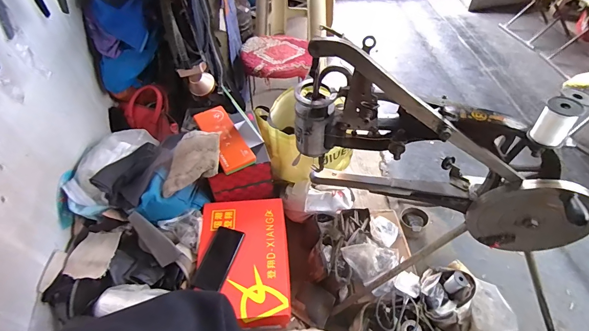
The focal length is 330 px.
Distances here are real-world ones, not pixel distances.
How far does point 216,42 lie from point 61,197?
22.45 inches

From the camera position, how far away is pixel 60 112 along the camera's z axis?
2.574 feet

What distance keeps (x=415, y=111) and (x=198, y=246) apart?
1.942ft

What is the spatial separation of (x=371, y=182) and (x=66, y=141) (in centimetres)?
72.7

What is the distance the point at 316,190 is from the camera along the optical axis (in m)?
0.890

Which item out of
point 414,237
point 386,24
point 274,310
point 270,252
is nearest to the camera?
point 274,310

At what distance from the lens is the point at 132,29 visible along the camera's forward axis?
88.3cm

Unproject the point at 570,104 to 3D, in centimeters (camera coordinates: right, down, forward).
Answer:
(31.3, -6.9, 37.8)

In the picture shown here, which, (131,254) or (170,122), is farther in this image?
(170,122)

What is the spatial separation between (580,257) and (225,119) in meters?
1.011

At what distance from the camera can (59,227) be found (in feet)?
2.451

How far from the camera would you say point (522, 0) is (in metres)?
1.496

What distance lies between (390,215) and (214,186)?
46.8 centimetres

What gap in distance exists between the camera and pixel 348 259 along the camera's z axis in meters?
0.795

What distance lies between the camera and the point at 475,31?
1502 mm

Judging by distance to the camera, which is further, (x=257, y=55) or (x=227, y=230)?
(x=257, y=55)

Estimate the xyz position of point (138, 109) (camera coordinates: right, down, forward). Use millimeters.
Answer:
(-466, -168, 1000)

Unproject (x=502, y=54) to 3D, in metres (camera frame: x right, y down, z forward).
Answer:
(0.875, -0.467, 1.403)

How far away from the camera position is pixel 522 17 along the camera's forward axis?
1.520 meters

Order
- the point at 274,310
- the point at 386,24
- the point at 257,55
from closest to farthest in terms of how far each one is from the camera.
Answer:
1. the point at 274,310
2. the point at 257,55
3. the point at 386,24

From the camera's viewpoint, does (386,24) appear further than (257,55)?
Yes

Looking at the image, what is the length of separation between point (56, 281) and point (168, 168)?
321 mm

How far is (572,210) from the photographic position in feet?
1.431
